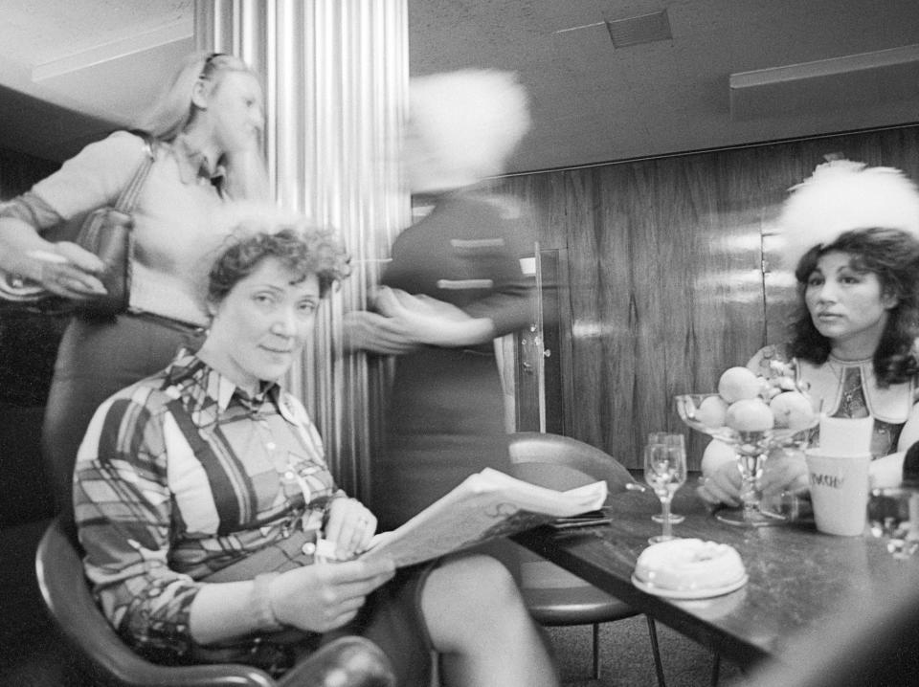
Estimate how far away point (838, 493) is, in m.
1.074
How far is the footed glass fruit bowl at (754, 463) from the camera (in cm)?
121.1
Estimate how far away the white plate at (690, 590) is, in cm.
81.4
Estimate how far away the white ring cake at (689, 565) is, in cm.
84.1
